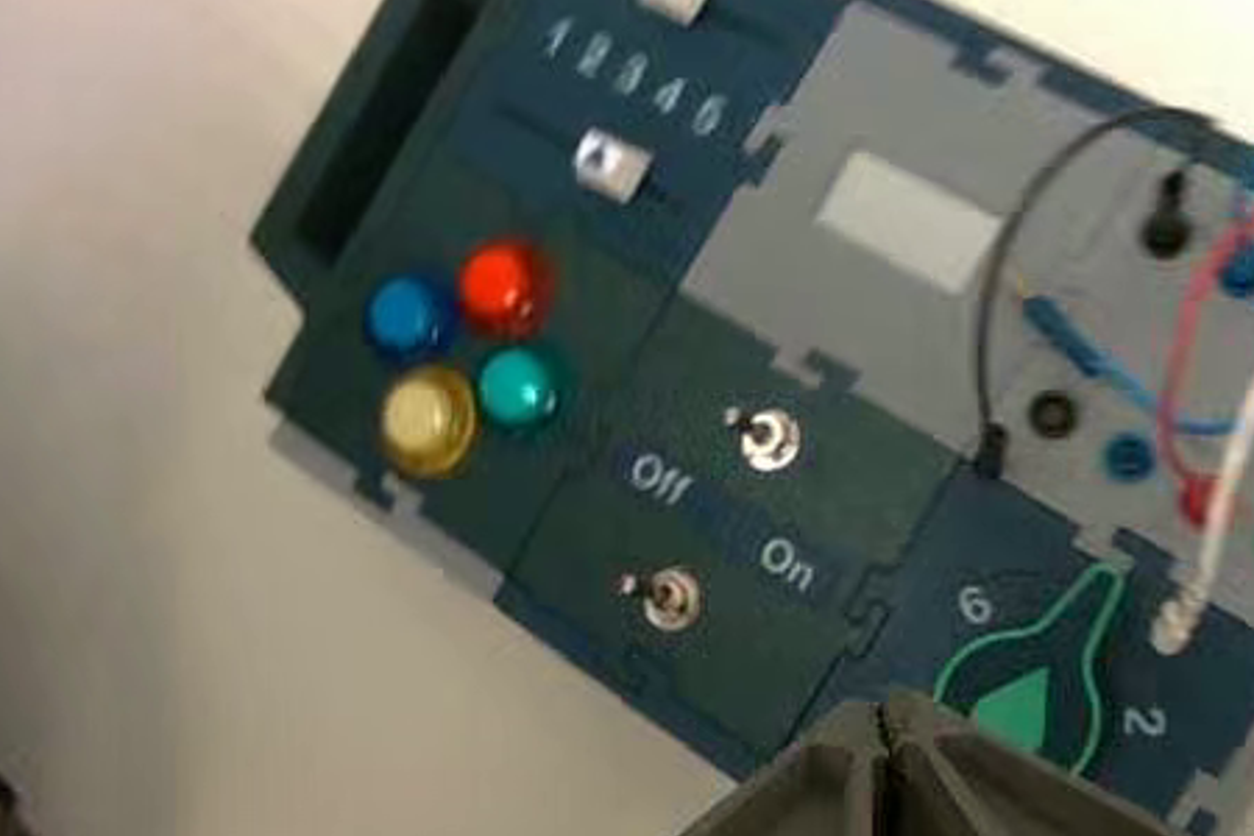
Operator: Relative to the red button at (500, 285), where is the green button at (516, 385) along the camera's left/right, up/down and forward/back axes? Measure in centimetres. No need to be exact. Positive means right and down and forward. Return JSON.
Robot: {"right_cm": 1, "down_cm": 3, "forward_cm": -1}
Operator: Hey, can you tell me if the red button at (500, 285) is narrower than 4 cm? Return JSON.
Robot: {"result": true}
